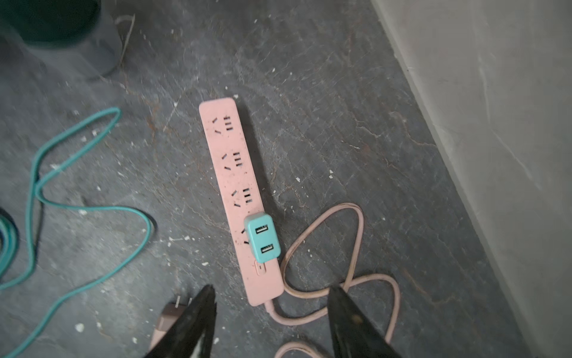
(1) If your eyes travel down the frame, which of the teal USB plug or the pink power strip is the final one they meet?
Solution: The teal USB plug.
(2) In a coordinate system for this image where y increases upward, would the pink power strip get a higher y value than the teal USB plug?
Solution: Yes.
